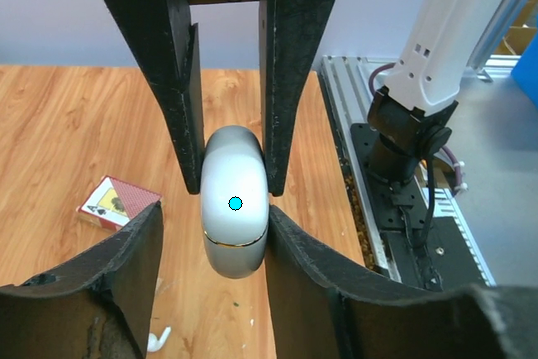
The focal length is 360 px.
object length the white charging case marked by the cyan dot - 0.054 m
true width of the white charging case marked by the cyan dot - 0.021 m
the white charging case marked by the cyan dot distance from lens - 0.107 m
